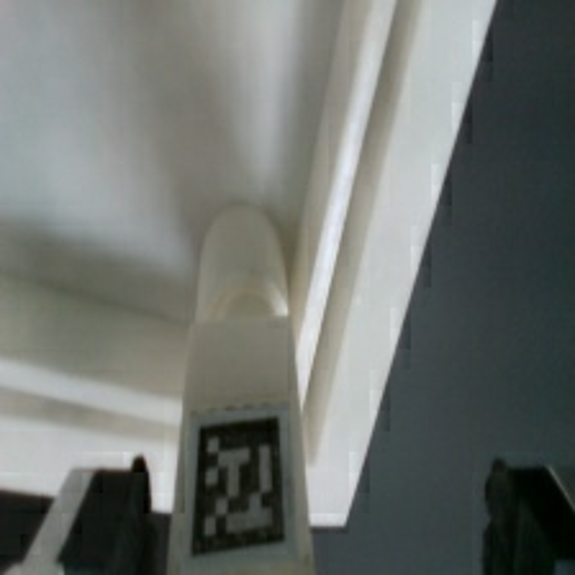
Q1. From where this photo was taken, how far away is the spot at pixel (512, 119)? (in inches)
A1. 6.0 inches

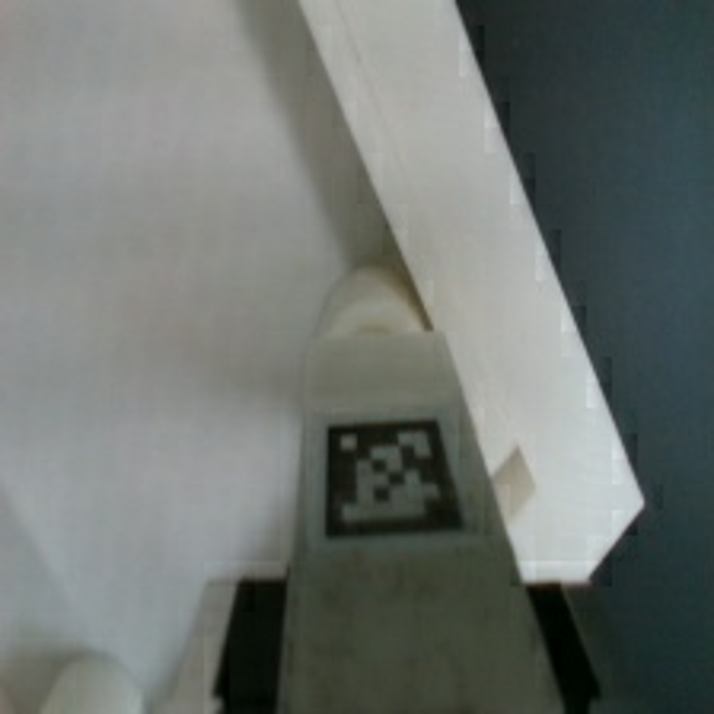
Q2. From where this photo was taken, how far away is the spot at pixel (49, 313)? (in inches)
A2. 5.7 inches

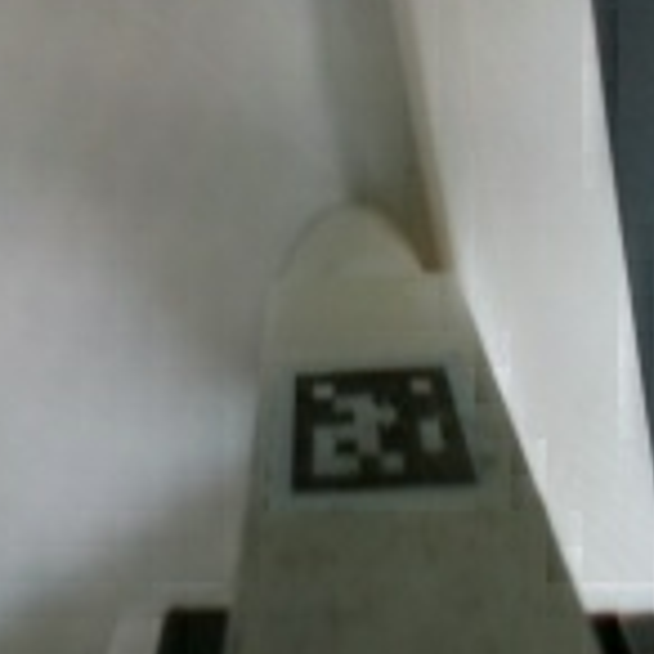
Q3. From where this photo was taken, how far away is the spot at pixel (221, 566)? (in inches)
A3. 5.8 inches

